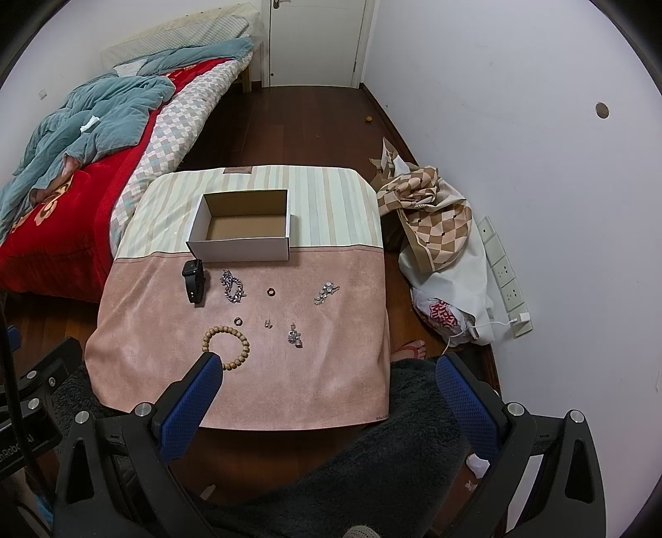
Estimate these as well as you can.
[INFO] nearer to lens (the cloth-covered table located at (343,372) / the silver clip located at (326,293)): cloth-covered table
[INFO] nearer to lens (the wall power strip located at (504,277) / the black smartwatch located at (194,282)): black smartwatch
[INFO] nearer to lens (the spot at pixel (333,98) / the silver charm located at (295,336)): silver charm located at (295,336)
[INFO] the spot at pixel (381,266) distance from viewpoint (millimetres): 488
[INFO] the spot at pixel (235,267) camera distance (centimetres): 45.0
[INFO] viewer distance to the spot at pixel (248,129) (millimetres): 1445
